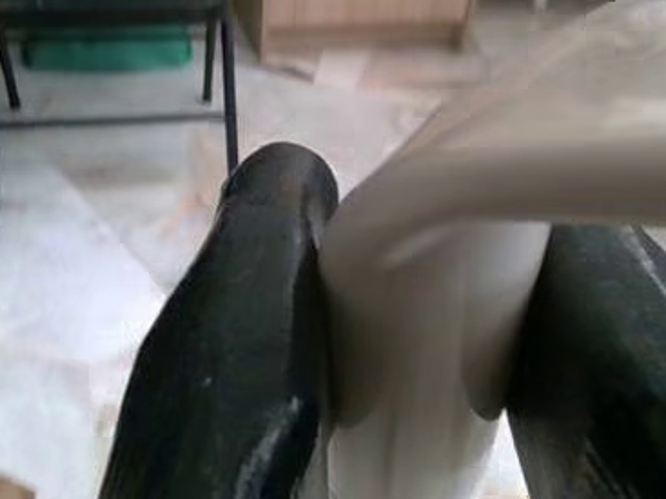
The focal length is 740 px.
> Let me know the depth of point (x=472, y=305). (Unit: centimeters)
6.7 centimetres
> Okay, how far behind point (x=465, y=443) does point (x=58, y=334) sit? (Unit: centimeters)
92.9 centimetres
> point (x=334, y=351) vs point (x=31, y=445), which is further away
point (x=31, y=445)
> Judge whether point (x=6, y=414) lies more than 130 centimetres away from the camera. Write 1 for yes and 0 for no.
0
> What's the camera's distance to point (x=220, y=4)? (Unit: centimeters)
98.9 centimetres
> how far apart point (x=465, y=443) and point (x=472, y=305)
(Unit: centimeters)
2.6 centimetres
